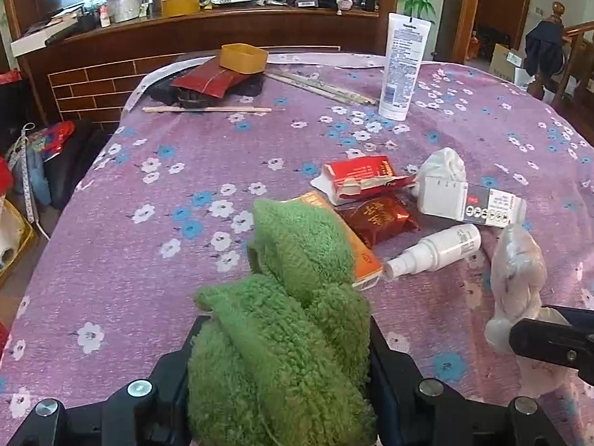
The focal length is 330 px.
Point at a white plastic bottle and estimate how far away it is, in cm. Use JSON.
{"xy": [439, 249], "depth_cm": 25.2}
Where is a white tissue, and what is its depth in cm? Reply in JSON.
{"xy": [519, 274], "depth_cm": 12.9}
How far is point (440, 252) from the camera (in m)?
0.252
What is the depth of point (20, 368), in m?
0.185
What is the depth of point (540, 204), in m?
0.339
